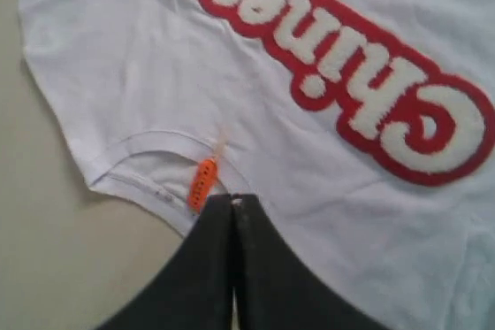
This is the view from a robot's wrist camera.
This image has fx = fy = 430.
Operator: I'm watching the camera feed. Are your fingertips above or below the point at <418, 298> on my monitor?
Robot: In the camera image, the fingertips are above the point at <418, 298>.
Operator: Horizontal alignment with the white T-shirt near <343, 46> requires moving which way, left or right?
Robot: The white T-shirt near <343, 46>? right.
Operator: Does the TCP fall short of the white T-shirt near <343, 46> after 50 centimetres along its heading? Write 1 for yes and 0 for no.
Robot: 0
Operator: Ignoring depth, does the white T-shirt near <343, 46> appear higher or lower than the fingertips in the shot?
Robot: The white T-shirt near <343, 46> is higher in the shot.
